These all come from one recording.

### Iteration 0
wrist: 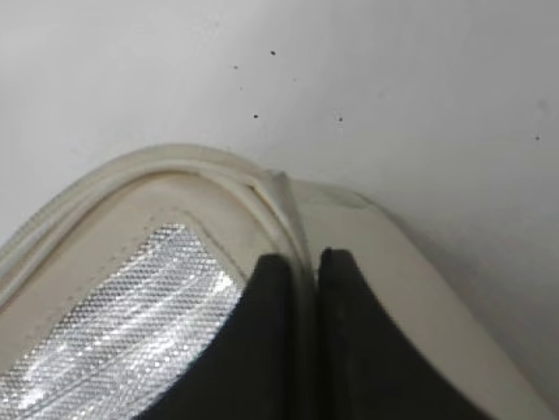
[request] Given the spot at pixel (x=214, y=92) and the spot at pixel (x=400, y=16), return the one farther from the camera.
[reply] the spot at pixel (x=214, y=92)
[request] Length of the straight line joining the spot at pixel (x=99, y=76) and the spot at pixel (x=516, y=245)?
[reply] 19.3cm
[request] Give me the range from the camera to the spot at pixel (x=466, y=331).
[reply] 21.8cm
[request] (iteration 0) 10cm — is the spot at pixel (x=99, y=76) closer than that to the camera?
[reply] no

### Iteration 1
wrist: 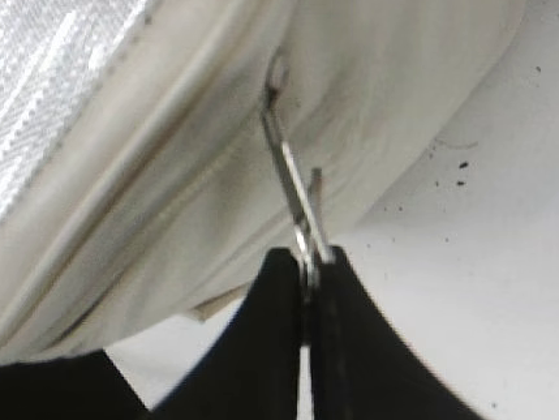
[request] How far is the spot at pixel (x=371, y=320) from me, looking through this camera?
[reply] 9.2cm

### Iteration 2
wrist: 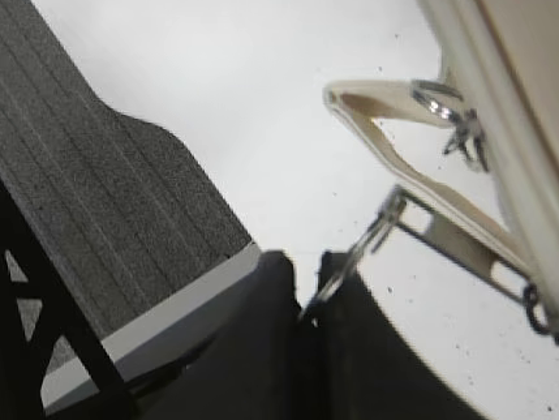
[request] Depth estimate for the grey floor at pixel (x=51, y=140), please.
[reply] 130.7cm
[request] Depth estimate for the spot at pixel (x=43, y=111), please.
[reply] 131.6cm
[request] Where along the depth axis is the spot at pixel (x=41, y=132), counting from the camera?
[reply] 132.0cm
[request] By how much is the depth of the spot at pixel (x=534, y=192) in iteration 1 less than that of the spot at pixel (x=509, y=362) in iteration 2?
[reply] 5.3cm
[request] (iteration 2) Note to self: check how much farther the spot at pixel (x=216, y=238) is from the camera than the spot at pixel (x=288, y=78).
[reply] 84.6cm
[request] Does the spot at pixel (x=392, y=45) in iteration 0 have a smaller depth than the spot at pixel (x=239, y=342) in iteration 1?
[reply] no
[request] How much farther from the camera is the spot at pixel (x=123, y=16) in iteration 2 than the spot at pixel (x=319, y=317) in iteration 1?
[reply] 23.9cm
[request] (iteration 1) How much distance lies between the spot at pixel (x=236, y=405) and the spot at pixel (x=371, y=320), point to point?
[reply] 2.6cm
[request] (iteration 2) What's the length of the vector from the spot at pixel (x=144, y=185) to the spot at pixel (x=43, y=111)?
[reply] 29.8cm
